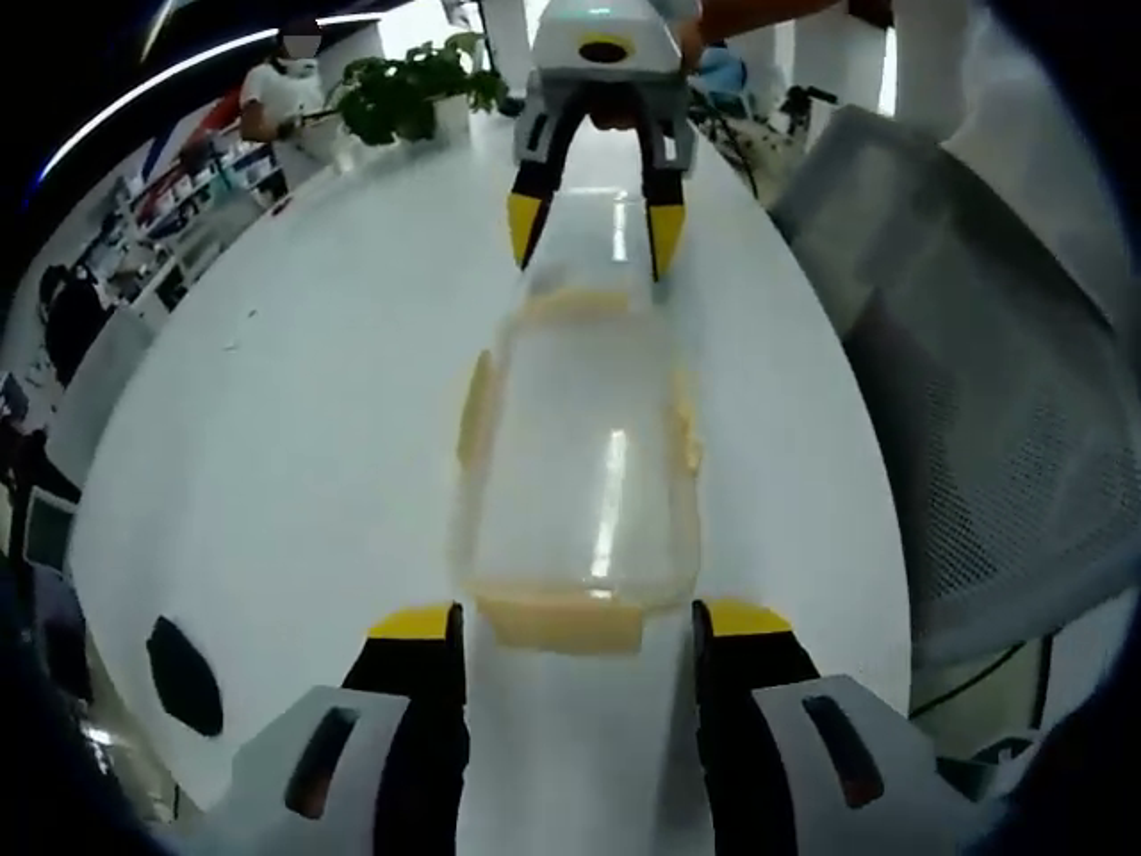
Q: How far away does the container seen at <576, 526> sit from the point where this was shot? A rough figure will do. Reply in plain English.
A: Looking through the camera, the container seen at <576, 526> is about 17 centimetres away.
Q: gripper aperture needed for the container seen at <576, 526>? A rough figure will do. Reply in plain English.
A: To fit around the container seen at <576, 526>, the fingers should spread 12 centimetres.
